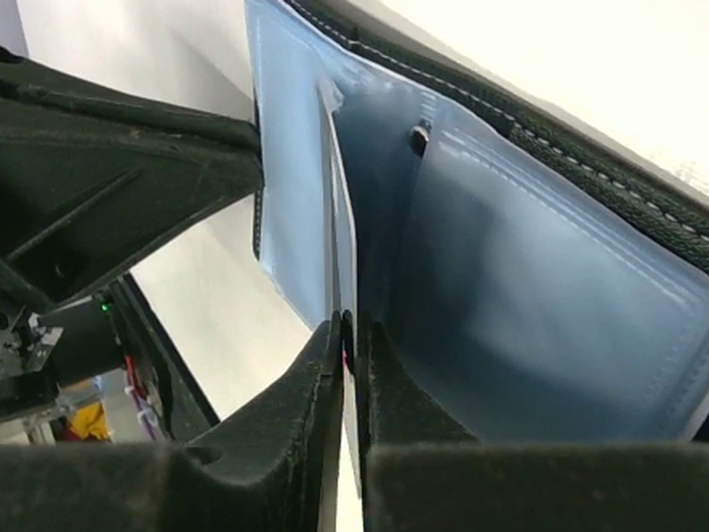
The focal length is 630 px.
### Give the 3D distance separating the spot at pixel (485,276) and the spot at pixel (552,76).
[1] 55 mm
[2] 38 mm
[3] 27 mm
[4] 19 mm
[2]

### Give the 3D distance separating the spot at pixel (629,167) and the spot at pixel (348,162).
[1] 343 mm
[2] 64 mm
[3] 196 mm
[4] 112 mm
[2]

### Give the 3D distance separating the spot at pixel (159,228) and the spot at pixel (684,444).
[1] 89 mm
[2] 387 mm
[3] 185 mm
[3]

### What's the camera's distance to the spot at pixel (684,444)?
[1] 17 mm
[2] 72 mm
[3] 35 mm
[3]

